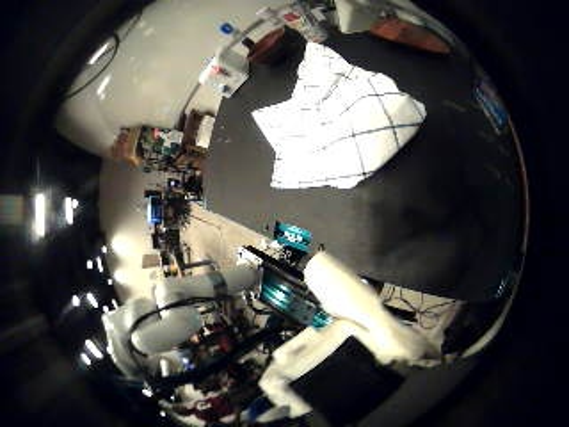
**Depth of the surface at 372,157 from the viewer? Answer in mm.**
The camera is 154 mm from the surface at 372,157.

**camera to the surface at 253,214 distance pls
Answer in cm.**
Approximately 36.3 cm.

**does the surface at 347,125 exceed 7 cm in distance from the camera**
Yes.

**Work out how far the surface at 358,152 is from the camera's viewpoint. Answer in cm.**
Close to 16.2 cm.

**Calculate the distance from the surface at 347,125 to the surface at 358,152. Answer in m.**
Approximately 0.046 m.

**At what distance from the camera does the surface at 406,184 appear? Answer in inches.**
It's about 6.0 in away.

